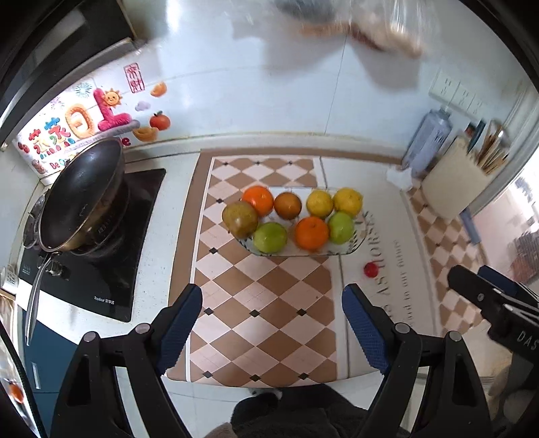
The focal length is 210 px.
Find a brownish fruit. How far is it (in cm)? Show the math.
Location: (287, 204)
Edges: (280, 194), (295, 217)
Span in the image = √((295 - 280)² + (217 - 194)²) = 27 px
Physical span ≈ 5.3 cm
Depth = focal length · physical span / span in the image = 210 · 5.3 / 27 = 41.2 cm
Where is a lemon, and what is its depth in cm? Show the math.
Location: (319, 201)
Edges: (307, 199), (333, 207)
Span in the image = √((333 - 307)² + (207 - 199)²) = 27 px
Physical span ≈ 5.4 cm
Depth = focal length · physical span / span in the image = 210 · 5.4 / 27 = 42.0 cm
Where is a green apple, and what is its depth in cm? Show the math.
Location: (341, 224)
Edges: (339, 211), (343, 243)
Span in the image = √((343 - 339)² + (243 - 211)²) = 32 px
Physical span ≈ 6.1 cm
Depth = focal length · physical span / span in the image = 210 · 6.1 / 32 = 40.0 cm
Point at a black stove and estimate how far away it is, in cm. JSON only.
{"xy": [100, 285], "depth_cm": 34.1}
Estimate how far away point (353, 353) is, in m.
0.31
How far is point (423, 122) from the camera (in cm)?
40.0
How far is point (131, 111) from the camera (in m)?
0.39
